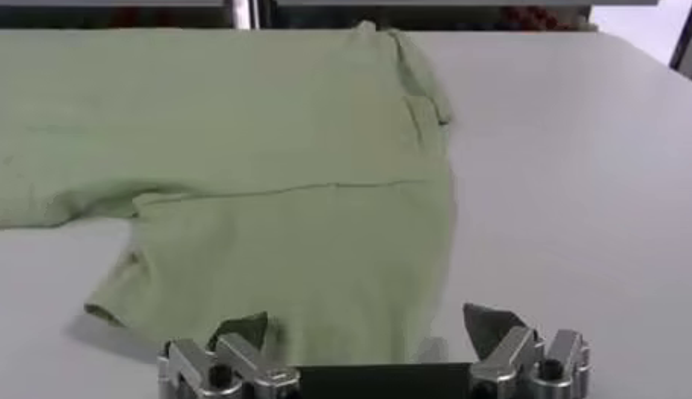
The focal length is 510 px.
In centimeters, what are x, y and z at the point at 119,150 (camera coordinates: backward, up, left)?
(-37.3, 3.6, 16.6)

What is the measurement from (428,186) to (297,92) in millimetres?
181

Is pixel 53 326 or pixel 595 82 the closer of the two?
pixel 53 326

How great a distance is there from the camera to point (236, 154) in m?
0.371

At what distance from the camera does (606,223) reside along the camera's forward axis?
0.319 m

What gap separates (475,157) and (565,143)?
0.082 metres

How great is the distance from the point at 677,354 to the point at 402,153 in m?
0.213

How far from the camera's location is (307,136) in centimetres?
39.5

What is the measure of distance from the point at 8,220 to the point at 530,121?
392mm

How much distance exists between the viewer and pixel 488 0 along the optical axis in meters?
1.104

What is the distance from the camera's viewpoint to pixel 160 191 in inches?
12.96

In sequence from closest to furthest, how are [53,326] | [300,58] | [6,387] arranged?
[6,387] < [53,326] < [300,58]

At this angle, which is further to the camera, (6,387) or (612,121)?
(612,121)

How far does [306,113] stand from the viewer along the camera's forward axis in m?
0.428

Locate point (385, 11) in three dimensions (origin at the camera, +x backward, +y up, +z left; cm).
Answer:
(-129.9, 48.0, -10.2)

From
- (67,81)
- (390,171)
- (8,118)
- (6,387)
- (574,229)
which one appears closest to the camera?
(6,387)

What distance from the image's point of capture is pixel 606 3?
1.126 meters

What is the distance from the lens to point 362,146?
1.251ft

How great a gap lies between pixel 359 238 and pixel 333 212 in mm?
28

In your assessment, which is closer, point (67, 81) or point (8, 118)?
point (8, 118)

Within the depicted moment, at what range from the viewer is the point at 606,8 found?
172.5cm

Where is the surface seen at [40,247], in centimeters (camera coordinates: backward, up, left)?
(-28.8, -2.7, 17.4)

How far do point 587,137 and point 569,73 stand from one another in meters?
0.143
